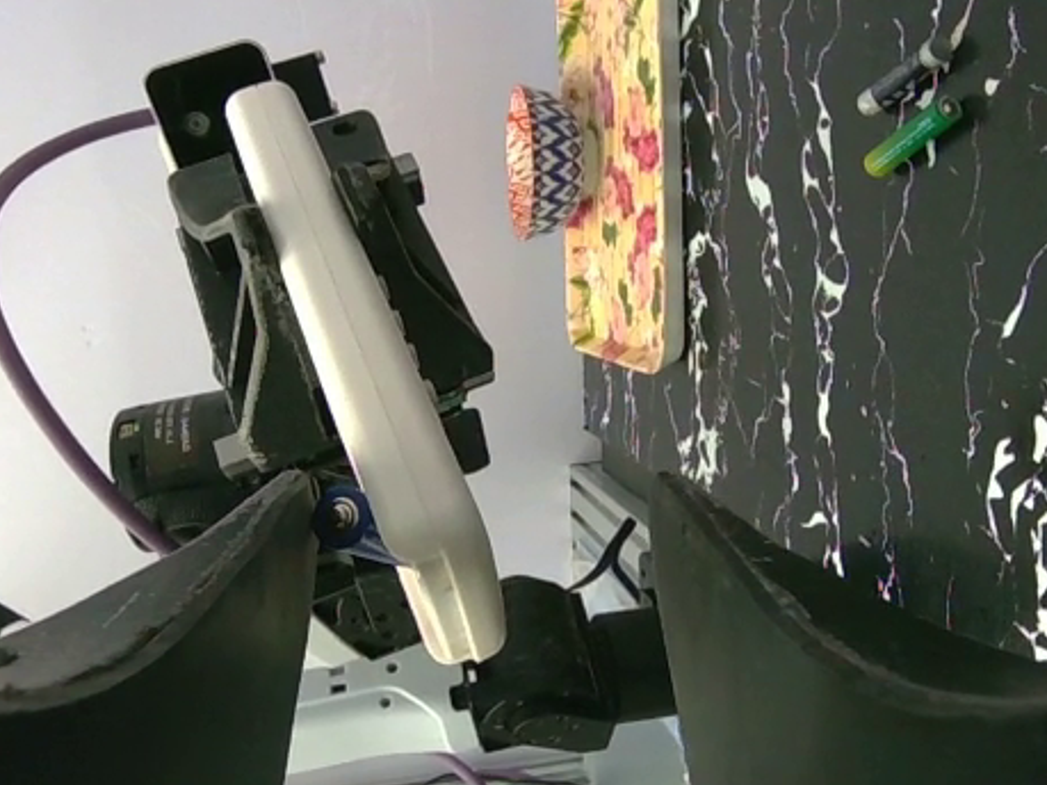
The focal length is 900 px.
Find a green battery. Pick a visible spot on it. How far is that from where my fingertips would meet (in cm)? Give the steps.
Where the fingertips would meet: pixel (488, 498), depth ≈ 14.9 cm
Green battery: pixel (943, 110), depth ≈ 29.3 cm
Ahead = object depth - fingertip depth = 29.3 - 14.9 = 14.4 cm
Right of the fingertips ≈ 14.9 cm
Down from the fingertips ≈ -10.9 cm
Distance = √(ahead² + right² + down²) = √(14.4² + 14.9² + (-10.9)²) = 23.4 cm
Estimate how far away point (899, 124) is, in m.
0.33
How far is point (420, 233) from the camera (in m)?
0.25
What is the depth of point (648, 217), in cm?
57.3
